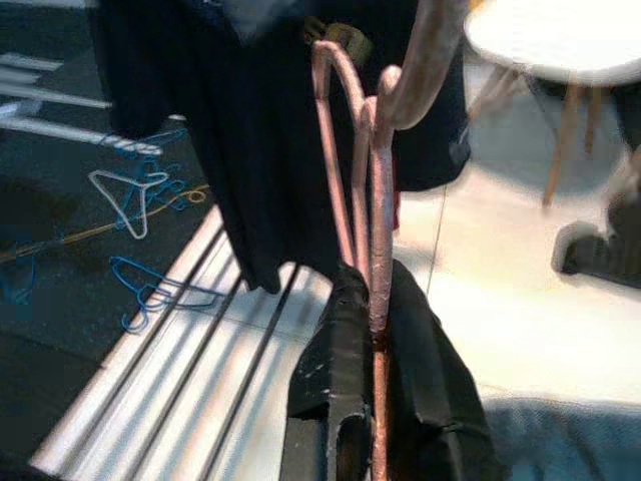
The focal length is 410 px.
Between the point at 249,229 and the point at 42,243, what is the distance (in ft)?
2.345

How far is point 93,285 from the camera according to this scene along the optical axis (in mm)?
971

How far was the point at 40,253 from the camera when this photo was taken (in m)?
1.029

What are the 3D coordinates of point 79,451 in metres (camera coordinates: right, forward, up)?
(-0.446, 0.737, -0.386)

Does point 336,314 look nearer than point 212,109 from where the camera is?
Yes

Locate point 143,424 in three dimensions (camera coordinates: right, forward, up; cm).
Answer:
(-34.7, 77.6, -35.4)

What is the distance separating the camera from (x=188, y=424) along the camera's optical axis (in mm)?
779

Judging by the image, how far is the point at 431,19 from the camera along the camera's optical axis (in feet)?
0.182

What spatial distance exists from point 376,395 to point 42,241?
1.233m

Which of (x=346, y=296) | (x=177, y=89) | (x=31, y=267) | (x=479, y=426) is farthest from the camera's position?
(x=31, y=267)

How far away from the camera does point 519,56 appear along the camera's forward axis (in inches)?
39.95

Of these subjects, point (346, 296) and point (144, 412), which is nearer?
point (346, 296)

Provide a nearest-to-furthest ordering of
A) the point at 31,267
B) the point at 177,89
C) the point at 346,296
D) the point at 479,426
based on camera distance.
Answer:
the point at 479,426, the point at 346,296, the point at 177,89, the point at 31,267

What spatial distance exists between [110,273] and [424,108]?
1082mm

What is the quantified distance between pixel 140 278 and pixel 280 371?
1.380ft

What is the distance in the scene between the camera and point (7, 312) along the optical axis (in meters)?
0.922

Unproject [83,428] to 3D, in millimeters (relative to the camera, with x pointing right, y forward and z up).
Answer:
(-462, 775, -362)

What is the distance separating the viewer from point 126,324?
2.983 ft

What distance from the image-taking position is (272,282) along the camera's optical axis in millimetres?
800

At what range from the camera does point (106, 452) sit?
0.743 metres

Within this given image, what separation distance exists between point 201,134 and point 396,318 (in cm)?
54.8

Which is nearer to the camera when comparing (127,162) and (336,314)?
(336,314)

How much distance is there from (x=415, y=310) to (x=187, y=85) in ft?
1.723
